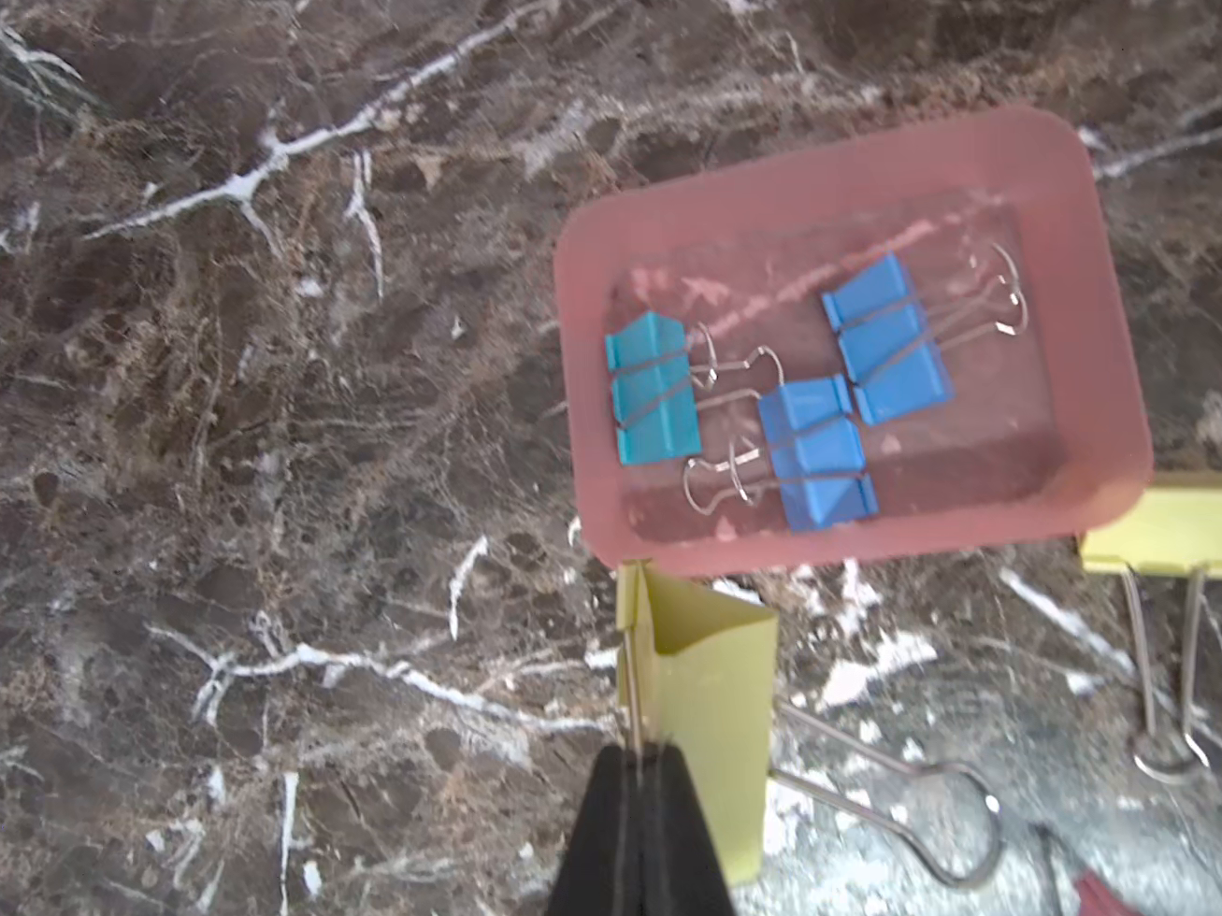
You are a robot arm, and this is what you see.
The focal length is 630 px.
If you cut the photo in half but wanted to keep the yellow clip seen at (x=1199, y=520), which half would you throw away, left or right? Left.
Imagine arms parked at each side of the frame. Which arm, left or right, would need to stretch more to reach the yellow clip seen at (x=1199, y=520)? Left.
